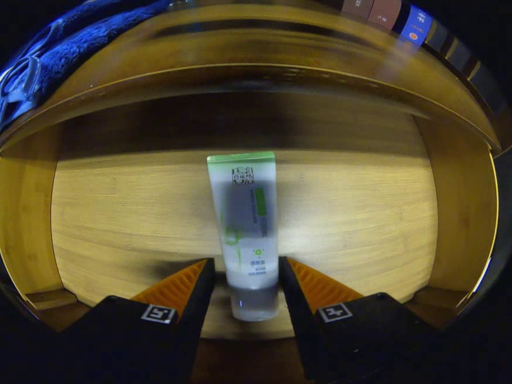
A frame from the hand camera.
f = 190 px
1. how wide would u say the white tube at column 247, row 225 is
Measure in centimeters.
~3.8 cm.
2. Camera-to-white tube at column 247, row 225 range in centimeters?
~11.8 cm.
